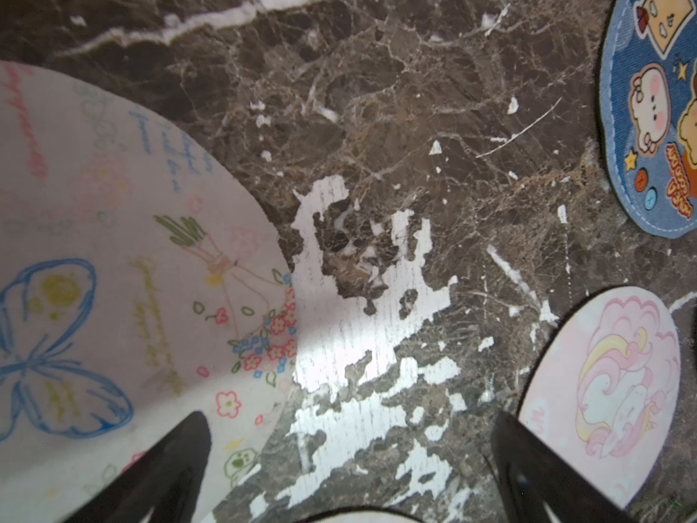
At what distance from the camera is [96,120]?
3.71 inches

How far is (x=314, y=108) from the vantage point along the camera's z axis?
0.12 m

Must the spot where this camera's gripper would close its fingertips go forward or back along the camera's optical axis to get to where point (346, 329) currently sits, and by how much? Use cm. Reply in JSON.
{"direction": "forward", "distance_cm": 4.0}

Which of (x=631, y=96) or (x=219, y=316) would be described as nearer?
(x=219, y=316)

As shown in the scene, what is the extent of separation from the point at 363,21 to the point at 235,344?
0.442ft

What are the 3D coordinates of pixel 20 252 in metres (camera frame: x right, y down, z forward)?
(-0.102, -0.003, 0.092)

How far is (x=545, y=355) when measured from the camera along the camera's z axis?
182 millimetres

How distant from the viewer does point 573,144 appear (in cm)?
17.0

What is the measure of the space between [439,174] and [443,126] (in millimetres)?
21

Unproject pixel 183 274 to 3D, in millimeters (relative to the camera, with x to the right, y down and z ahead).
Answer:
(-61, 5, 108)

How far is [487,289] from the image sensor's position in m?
0.16

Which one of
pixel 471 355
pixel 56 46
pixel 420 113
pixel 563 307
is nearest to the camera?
pixel 56 46

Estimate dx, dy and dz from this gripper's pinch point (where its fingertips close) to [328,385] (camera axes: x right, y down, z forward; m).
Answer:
(-0.010, 0.004, 0.041)

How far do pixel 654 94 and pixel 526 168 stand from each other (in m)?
0.11

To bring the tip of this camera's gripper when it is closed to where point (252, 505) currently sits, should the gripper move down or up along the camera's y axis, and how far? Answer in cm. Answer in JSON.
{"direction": "down", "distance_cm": 5.1}

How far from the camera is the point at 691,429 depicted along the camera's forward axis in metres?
0.26

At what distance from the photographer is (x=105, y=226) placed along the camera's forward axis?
0.10 metres

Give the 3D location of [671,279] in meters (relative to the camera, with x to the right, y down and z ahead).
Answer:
(0.250, 0.013, 0.223)

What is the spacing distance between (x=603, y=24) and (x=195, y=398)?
277mm

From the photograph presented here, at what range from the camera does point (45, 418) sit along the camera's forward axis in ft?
0.33

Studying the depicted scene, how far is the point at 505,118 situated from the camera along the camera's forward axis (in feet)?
0.50

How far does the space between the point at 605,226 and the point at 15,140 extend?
11.28 inches

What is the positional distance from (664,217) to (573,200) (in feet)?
0.30

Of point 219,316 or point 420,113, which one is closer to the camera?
point 219,316

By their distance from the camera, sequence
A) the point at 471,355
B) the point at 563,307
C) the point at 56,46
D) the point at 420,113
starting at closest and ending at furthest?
the point at 56,46 → the point at 420,113 → the point at 471,355 → the point at 563,307

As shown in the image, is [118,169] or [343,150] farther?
[343,150]

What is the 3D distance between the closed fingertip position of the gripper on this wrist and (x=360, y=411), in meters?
0.05
